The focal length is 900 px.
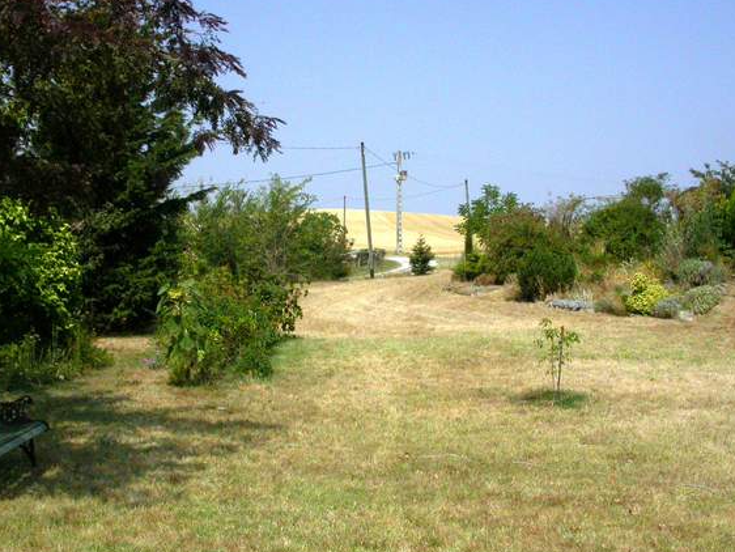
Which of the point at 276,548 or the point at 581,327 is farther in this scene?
the point at 581,327

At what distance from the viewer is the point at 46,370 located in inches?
447

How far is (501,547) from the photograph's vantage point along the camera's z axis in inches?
206

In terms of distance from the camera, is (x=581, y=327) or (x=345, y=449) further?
(x=581, y=327)

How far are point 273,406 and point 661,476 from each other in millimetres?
4577

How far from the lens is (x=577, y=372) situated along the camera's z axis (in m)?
12.3

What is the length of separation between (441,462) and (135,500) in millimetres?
2579

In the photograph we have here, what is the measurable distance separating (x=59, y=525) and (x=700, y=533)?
157 inches

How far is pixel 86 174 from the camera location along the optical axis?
7.36m

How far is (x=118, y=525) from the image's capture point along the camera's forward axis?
560 cm

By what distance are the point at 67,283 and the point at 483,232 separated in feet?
47.0

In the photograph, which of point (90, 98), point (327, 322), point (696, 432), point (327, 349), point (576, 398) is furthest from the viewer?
point (327, 322)

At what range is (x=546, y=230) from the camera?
23196 mm

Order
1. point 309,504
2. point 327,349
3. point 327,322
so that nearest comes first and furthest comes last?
point 309,504 → point 327,349 → point 327,322

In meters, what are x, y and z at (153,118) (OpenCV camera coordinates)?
(-3.72, -2.74, 15.61)

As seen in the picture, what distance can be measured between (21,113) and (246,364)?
5.24 meters

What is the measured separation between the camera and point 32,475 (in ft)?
22.4

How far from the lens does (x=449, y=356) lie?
13559 millimetres

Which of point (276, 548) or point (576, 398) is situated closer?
point (276, 548)

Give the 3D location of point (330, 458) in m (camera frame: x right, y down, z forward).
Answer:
(-0.32, 1.55, 7.61)

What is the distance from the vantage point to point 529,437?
848 centimetres

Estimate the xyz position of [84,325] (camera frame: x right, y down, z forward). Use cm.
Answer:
(-432, 75, 1363)

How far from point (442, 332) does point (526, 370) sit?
4.58 m
